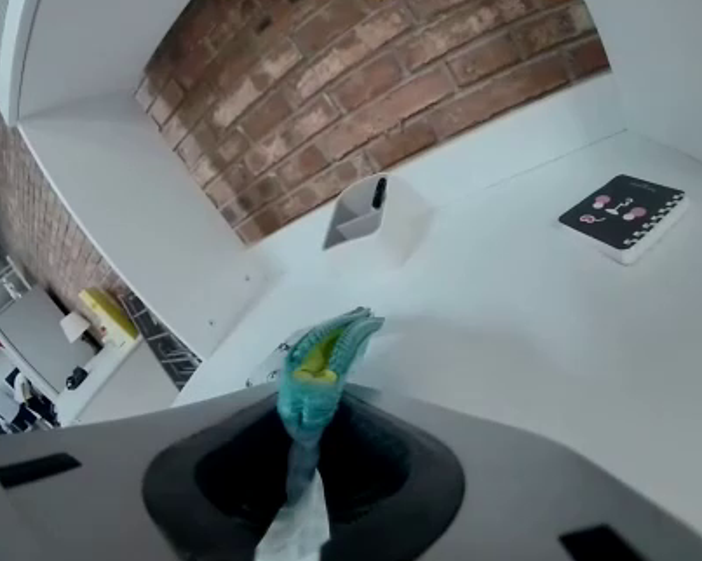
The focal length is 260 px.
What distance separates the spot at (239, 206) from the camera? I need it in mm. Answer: Roughly 547 millimeters.
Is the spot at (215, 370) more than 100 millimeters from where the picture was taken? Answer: yes
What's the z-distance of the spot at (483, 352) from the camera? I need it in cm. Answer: About 17.7 centimeters from the camera.
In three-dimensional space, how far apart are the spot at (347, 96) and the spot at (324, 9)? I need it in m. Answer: Roughly 0.148 meters.
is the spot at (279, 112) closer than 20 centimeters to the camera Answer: no
